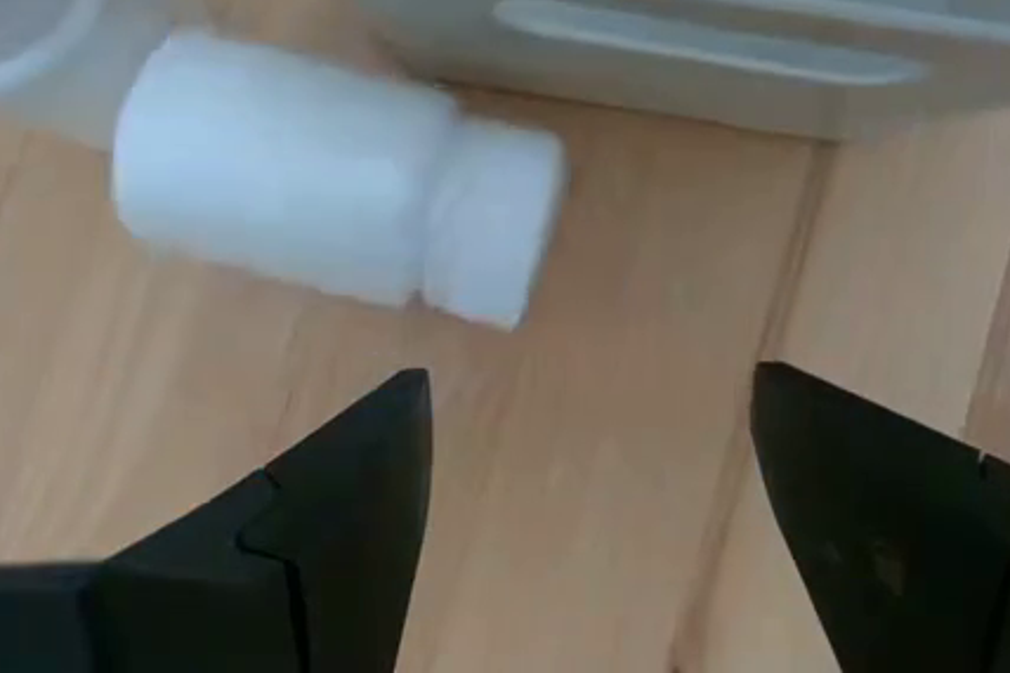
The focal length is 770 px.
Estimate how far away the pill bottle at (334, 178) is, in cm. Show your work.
Real span ~ 3.7 cm
Edge pixels: (307, 287), (361, 75)
Span in pixels = sqrt((361 - 307)**2 + (287 - 75)**2) = 219 px
Distance from the camera = focal length * real span / span in pixels = 770 * 3.7 / 219 = 13.0 cm
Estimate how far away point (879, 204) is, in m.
0.165
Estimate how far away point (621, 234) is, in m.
0.163
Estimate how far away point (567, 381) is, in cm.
16.1
